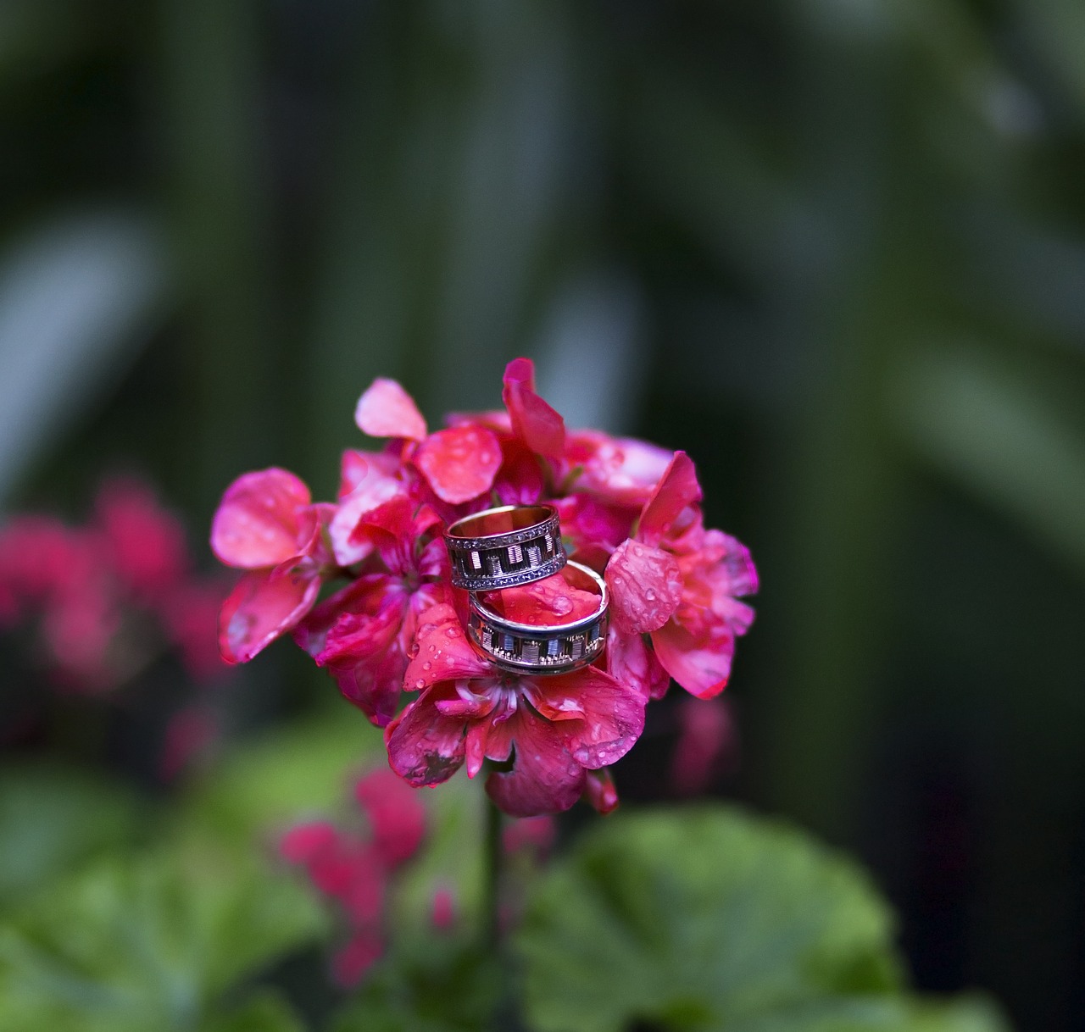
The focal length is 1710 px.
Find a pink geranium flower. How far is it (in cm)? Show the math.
Pixel: (509, 724)
Endpoints: (411, 703), (631, 747)
Span in the image = √((631 - 411)² + (747 - 703)²) = 224 px
Actual span ≈ 3.3 cm
Distance = focal length × actual span / span in the image = 1710 × 3.3 / 224 = 25.2 cm
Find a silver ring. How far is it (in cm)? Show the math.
Pixel: (543, 639)
Endpoints: (476, 647), (608, 619)
Span in the image = √((608 - 476)² + (647 - 619)²) = 135 px
Actual span ≈ 2.0 cm
Distance = focal length × actual span / span in the image = 1710 × 2.0 / 135 = 25.3 cm
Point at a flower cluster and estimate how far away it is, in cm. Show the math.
Pixel: (429, 615)
Endpoints: (212, 541), (741, 632)
Span in the image = √((741 - 212)² + (632 - 541)²) = 537 px
Actual span ≈ 8.4 cm
Distance = focal length × actual span / span in the image = 1710 × 8.4 / 537 = 26.7 cm
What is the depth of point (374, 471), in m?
0.281
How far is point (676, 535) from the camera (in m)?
0.278
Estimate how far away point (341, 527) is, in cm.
26.9
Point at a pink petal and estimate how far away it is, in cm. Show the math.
Pixel: (361, 643)
Endpoints: (355, 581), (378, 726)
Span in the image = √((378 - 355)² + (726 - 581)²) = 147 px
Actual span ≈ 2.3 cm
Distance = focal length × actual span / span in the image = 1710 × 2.3 / 147 = 26.8 cm
